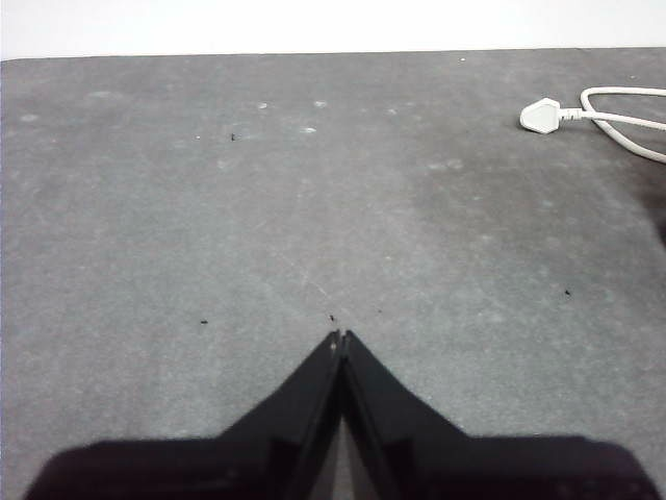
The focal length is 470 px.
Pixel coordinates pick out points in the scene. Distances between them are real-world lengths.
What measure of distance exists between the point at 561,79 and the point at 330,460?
62.0 centimetres

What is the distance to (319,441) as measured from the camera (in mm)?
91

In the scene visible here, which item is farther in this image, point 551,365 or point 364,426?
point 551,365

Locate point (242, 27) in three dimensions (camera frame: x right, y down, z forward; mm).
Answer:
(-131, -299, 636)

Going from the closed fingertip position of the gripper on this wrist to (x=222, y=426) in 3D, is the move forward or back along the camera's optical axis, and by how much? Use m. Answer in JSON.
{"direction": "forward", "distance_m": 0.081}

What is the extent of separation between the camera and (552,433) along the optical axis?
214 millimetres

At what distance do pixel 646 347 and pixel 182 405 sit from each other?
0.792 ft

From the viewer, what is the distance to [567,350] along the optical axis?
9.92 inches

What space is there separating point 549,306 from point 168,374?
8.42 inches

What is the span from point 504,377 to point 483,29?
0.596m

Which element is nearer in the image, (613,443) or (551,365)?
(613,443)

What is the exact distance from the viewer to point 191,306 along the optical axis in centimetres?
27.1

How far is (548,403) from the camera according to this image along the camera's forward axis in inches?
8.91

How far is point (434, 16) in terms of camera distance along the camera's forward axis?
2.167ft

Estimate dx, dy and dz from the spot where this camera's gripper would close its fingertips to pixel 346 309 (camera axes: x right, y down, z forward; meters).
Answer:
(0.003, 0.007, 0.138)

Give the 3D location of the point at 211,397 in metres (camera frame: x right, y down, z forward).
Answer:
(-0.061, 0.070, 0.225)

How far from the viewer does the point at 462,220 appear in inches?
13.59

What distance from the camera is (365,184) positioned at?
1.258 ft

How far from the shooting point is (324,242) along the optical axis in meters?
0.321

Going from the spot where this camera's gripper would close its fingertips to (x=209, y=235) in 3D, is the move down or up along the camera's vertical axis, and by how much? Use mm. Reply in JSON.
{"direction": "up", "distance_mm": 37}

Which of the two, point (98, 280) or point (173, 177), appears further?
point (173, 177)

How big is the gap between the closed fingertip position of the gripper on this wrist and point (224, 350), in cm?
13.2

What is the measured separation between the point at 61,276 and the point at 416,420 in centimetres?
27.6

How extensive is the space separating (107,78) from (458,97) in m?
0.414

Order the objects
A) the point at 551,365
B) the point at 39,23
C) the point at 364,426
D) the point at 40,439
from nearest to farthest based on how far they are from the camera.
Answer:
the point at 364,426 < the point at 40,439 < the point at 551,365 < the point at 39,23

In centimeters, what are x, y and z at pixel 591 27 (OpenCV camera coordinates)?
(37.0, -32.9, 69.9)

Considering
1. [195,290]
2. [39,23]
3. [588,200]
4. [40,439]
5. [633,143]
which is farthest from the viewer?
[39,23]
